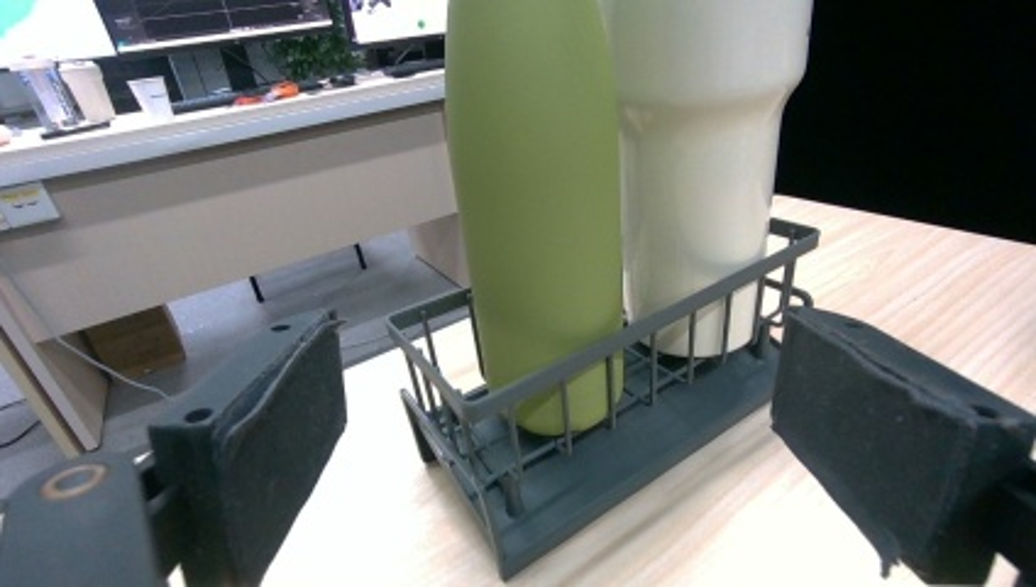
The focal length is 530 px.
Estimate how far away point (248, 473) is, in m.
0.068
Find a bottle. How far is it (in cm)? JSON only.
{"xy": [531, 79], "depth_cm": 18.0}
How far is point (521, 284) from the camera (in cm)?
21.6
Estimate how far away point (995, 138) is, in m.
0.781
